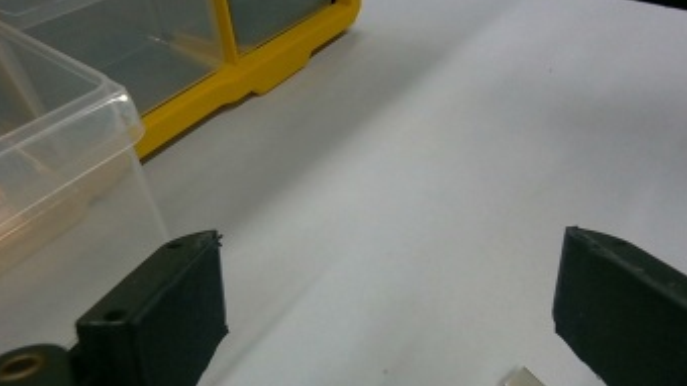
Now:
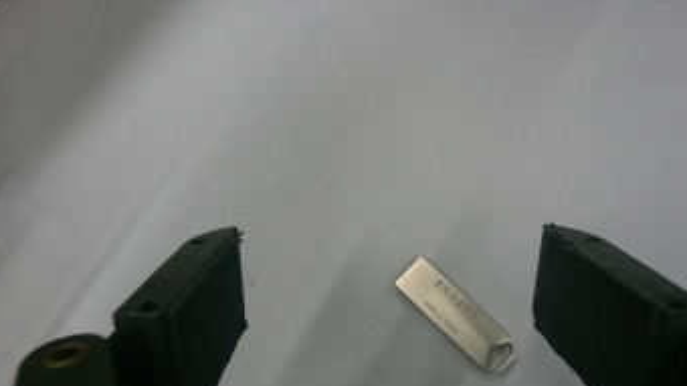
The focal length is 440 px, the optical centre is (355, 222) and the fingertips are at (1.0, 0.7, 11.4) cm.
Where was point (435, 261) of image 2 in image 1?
[534, 371]
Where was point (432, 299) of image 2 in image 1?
out of view
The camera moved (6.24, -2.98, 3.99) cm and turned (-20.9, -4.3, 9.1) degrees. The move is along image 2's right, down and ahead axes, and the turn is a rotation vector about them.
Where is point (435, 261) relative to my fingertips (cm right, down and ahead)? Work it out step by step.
Match in image 1: (534, 371)
Lens distortion: small
With the camera's turn undone = (534, 371) rotated by (20.9, 4.3, -9.1) degrees = (574, 176)
Disparity in x = 574 − 435 = 139 px
Pixels from centre = 574 − 355 = 219 px
Depth = (focal length × move right − pixels from centre × move ahead) / disparity = (440 × 6.24 − 219 × 3.99) / 139 = (2745.6 − 873.81) / 139 = 1871.79 / 139 = 13.5 cm
Right of the camera = (x − centre x) × depth / focal length = (435 − 355) × 13.5 / 440 = 2.5 cm
Down from the camera = (y − centre y) × depth / focal length = (261 − 222) × 13.5 / 440 = 1.2 cm
Offset = (right, down, depth) − fingertips = (2.5, 1.2, 13.5) − (1.0, 0.7, 11.4) = (1.5, 0.5, 2.1) cm
Would the fingertips close on that exact spot? no
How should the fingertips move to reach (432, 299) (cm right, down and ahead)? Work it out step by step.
Match in image 1: out of view, so can't triangulate
Depth ≈ 13.0 cm
Right of the camera = (x − centre x) × depth / focal length = (432 − 355) × 13.0 / 440 = 2.3 cm
Down from the camera = (y − centre y) × depth / focal length = (299 − 222) × 13.0 / 440 = 2.3 cm
Offset = (right, down, depth) − fingertips = (2.3, 2.3, 13.0) − (1.0, 0.7, 11.4) = (1.3, 1.6, 1.6) cm
Would the fingertips close on that exact spot? no
